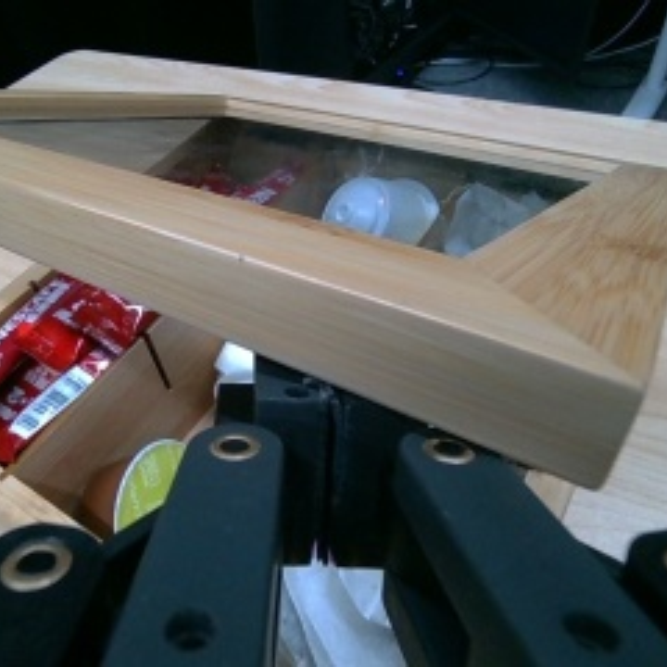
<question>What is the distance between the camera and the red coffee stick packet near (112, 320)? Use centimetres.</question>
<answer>22.7 cm.</answer>
